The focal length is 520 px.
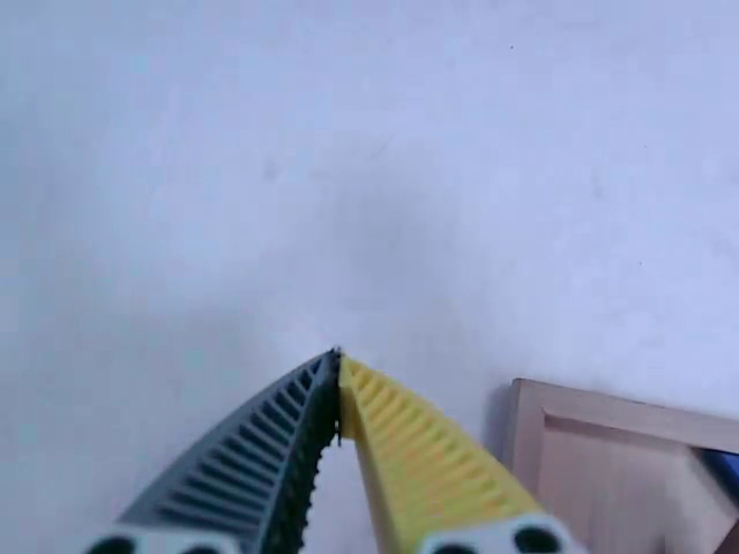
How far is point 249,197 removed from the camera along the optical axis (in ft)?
0.61

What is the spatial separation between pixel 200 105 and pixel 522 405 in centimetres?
15.6

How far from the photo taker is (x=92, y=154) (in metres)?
0.19

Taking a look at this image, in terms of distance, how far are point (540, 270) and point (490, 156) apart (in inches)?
1.86

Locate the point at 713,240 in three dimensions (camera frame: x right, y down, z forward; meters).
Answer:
(0.125, -0.014, 0.190)

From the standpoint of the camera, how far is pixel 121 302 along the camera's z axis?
17.3 cm

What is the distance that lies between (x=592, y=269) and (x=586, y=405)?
4.9cm

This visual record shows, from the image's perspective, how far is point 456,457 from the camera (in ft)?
0.30

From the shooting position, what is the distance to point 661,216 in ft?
0.63

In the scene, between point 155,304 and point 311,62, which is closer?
point 155,304

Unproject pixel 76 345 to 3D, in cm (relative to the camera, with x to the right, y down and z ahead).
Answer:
(-9.4, 2.2, 16.9)

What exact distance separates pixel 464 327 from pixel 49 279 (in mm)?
140

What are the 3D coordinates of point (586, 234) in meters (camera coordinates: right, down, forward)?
(0.078, -0.016, 0.189)

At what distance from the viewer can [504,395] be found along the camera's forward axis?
171 mm

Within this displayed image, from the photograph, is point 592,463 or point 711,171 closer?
point 592,463

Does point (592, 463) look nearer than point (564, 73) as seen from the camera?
Yes

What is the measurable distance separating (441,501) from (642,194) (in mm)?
159

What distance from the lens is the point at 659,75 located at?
210 millimetres

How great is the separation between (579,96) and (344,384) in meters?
0.16

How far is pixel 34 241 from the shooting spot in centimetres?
17.8

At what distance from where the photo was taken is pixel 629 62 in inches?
8.34
